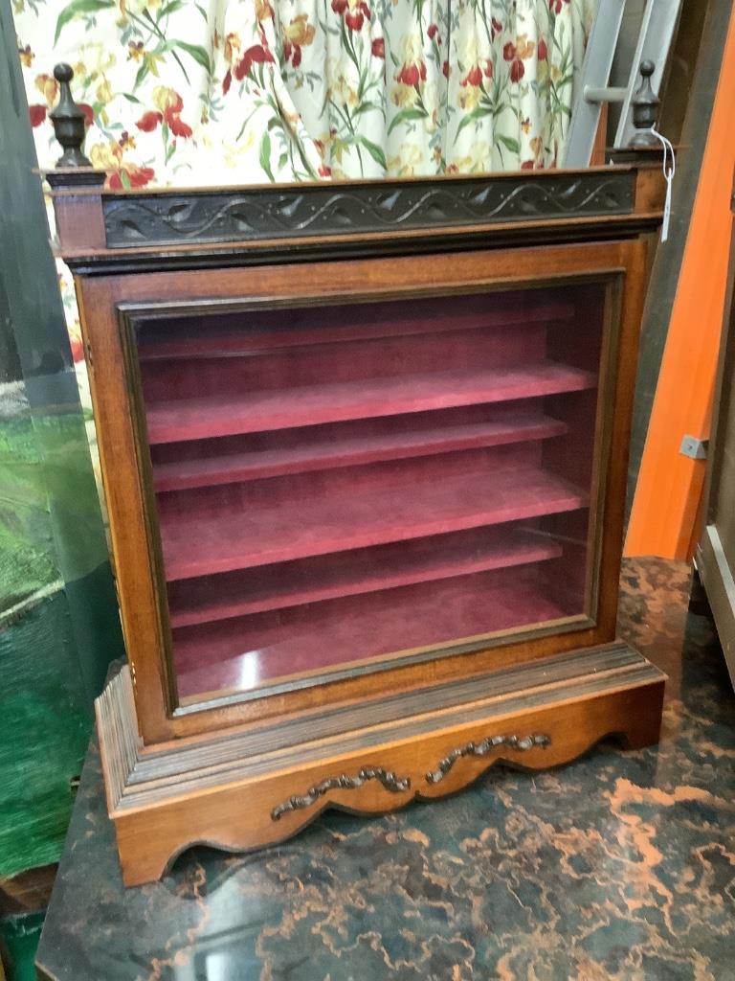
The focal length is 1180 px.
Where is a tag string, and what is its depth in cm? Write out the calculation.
Location: (667, 177)
Edge pixels: (655, 123), (667, 238)
Size in pixels = √((667 − 655)² + (238 − 123)²) = 116 px
Real size ≈ 11.0 cm
Distance = focal length × real size ÷ size in pixels = 1180 × 11.0 ÷ 116 = 111.9 cm
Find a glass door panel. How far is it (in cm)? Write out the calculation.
Location: (370, 479)
Edge pixels: (163, 545), (594, 408)
Size in pixels = √((594 − 163)² + (545 − 408)²) = 452 px
Real size ≈ 43.8 cm
Distance = focal length × real size ÷ size in pixels = 1180 × 43.8 ÷ 452 = 114.3 cm
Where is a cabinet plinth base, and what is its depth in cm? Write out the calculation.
Location: (363, 752)
Edge pixels: (108, 804), (660, 690)
Size in pixels = √((660 − 108)² + (804 − 690)²) = 564 px
Real size ≈ 53.0 cm
Distance = focal length × real size ÷ size in pixels = 1180 × 53.0 ÷ 564 = 110.9 cm
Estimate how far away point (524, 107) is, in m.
1.44
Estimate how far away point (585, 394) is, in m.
1.15
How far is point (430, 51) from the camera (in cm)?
134.5
